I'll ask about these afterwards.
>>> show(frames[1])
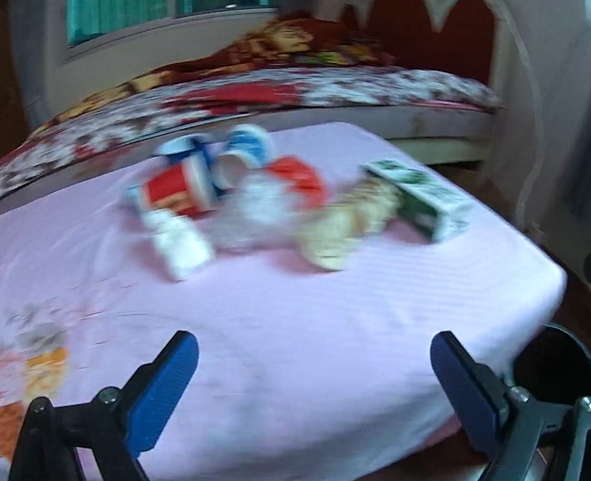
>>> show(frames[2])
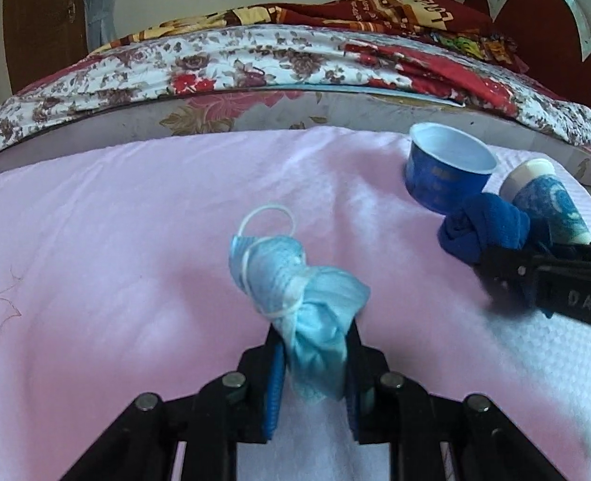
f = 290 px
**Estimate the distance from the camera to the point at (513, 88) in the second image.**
Maybe 38.3 cm.

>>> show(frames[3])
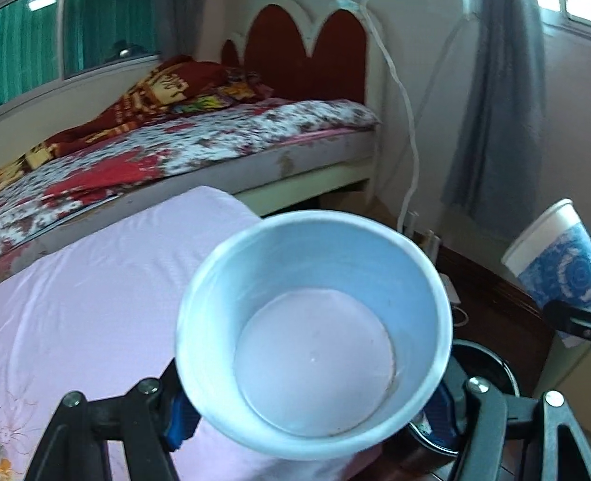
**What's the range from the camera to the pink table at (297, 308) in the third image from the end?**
21.7 cm, roughly.

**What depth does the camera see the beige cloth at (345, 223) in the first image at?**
The camera is 24.3 cm from the beige cloth at (345, 223) in the first image.

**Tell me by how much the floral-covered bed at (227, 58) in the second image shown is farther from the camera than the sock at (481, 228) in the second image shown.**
Just about 15.6 cm.

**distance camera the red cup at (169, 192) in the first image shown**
Roughly 29.2 cm from the viewpoint.

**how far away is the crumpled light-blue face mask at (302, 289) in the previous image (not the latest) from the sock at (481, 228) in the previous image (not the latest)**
Somewhere around 13.4 cm.

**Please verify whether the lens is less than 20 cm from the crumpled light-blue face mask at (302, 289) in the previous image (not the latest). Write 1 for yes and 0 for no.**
1

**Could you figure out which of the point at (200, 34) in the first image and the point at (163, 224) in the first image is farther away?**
The more distant is the point at (200, 34) in the first image.

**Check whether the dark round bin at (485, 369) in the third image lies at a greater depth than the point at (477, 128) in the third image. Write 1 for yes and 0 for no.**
0

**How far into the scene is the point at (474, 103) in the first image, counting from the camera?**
That's 77.1 cm.

